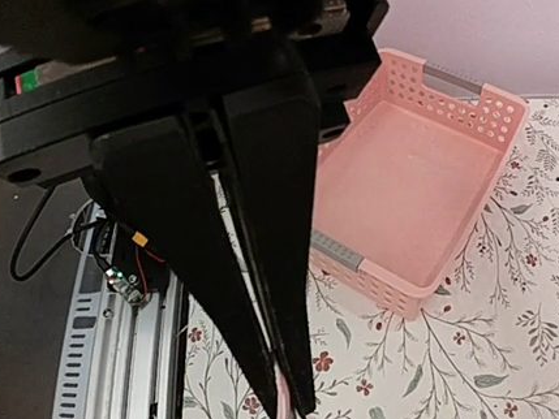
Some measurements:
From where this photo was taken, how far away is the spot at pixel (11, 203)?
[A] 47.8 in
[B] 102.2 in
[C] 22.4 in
C
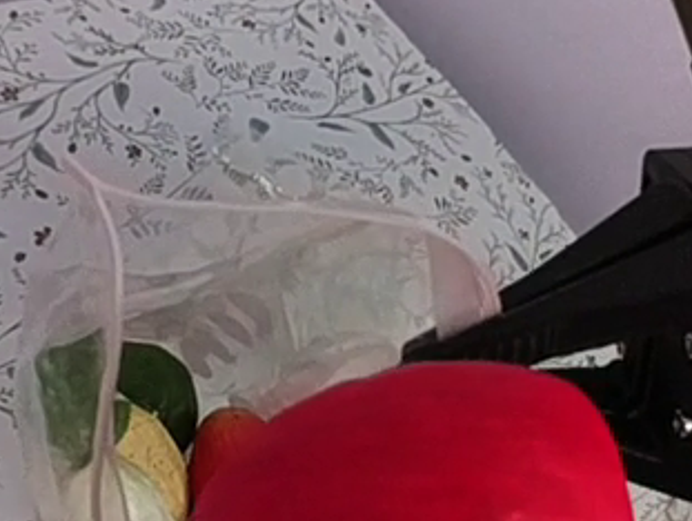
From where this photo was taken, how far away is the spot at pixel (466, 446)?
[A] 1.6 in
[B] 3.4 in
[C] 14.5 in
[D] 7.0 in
B
